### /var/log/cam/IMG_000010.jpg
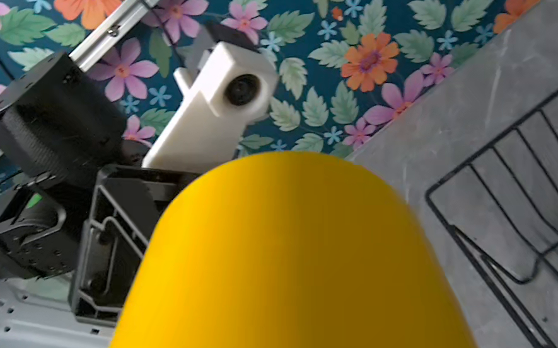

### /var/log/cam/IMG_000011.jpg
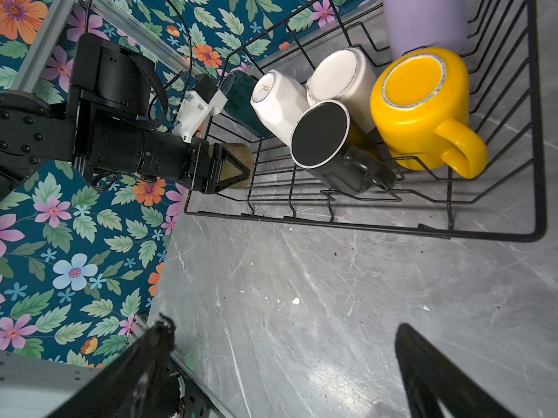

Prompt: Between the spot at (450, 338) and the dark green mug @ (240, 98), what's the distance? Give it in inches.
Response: 16.6

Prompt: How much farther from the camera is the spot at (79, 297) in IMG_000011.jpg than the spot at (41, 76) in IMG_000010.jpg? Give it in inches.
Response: 14.4

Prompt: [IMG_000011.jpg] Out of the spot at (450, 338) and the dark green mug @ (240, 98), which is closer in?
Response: spot at (450, 338)

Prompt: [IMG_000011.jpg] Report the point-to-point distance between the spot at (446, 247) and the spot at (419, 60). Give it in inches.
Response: 7.3

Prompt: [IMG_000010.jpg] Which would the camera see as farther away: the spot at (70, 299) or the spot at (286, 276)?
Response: spot at (70, 299)

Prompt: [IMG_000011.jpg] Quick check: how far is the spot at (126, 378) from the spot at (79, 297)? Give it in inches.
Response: 28.8

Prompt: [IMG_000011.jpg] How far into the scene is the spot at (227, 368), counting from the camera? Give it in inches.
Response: 16.7

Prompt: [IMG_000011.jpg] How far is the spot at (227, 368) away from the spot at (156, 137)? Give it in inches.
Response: 15.0

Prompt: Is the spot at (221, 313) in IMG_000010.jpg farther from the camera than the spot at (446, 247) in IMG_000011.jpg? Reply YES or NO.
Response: NO

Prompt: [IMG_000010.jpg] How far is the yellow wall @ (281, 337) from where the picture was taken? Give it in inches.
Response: 2.5

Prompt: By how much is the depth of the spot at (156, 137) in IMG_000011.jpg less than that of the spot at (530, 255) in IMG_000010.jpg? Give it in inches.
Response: 5.8

